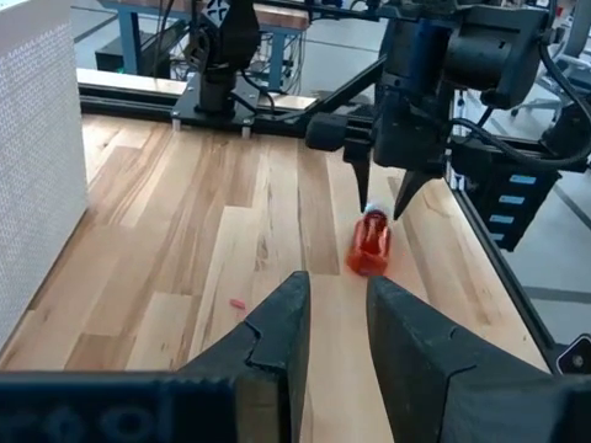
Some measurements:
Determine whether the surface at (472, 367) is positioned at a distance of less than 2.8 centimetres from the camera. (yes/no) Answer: no
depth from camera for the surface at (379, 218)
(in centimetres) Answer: Approximately 45.0 centimetres.
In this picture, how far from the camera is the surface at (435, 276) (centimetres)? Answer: It's roughly 43.6 centimetres from the lens.
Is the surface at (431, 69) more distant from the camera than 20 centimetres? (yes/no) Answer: yes
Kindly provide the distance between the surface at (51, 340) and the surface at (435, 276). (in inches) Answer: Somewhere around 14.6 inches.
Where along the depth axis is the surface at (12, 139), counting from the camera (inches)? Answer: Looks like 11.2 inches.
